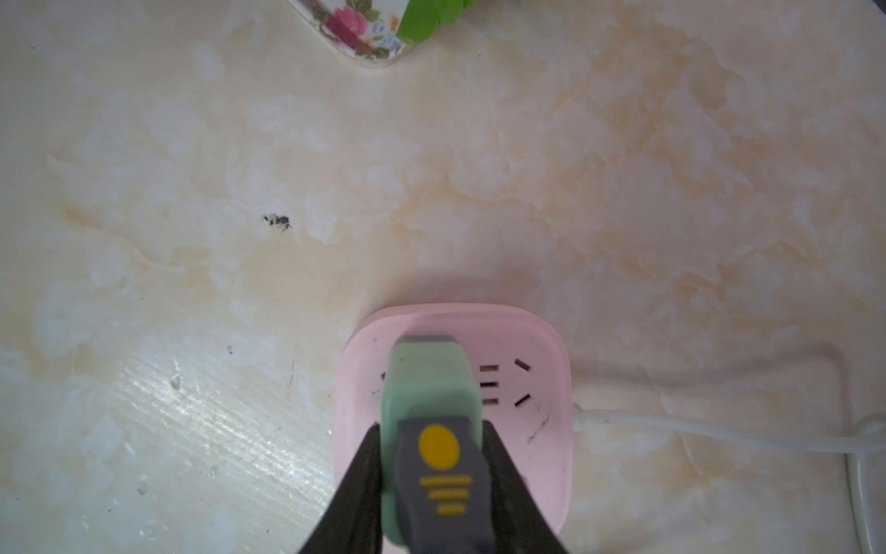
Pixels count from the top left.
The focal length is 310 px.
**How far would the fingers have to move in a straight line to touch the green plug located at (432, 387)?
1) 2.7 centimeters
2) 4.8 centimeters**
1

